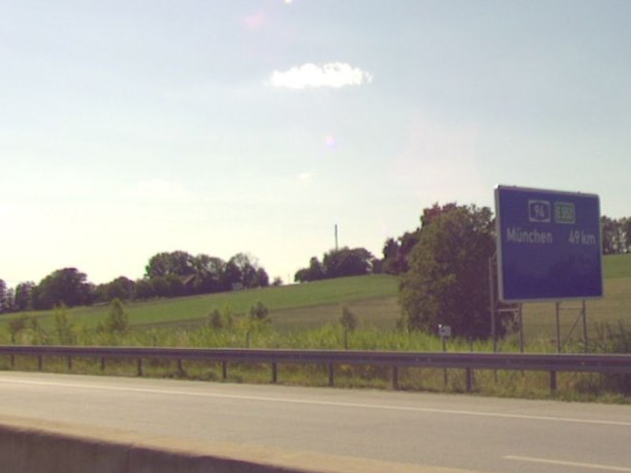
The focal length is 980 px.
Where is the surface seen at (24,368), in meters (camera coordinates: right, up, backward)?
(-9.22, -4.20, -32.62)

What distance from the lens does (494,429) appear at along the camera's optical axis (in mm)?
12303

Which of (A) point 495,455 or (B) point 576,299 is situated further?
(B) point 576,299

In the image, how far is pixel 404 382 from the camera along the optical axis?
22.4 metres

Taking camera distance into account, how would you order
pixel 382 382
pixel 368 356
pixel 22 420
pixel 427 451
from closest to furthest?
pixel 427 451
pixel 22 420
pixel 368 356
pixel 382 382

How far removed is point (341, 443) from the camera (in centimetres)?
1120

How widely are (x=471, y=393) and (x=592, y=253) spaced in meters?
5.68

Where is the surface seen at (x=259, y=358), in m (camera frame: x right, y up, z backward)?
(-1.28, -2.83, -23.43)

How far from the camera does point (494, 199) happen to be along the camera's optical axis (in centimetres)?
1968

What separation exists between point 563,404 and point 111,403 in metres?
8.34

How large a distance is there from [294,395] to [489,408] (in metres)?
5.36

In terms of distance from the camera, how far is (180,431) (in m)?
12.9

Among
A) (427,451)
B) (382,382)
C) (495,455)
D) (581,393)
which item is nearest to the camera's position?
(495,455)

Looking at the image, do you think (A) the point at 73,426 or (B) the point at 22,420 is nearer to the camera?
(A) the point at 73,426

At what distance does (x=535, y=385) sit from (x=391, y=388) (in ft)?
9.71

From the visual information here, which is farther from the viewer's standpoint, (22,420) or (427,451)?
(22,420)

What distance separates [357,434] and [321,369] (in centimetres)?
1256

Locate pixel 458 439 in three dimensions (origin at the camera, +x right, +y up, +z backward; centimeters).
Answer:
(167, -230, -1115)

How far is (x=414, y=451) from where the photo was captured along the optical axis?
10019 mm

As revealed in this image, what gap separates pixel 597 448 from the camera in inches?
390

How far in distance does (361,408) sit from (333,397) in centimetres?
293

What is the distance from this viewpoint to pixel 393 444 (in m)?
10.9

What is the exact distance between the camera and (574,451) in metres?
9.67
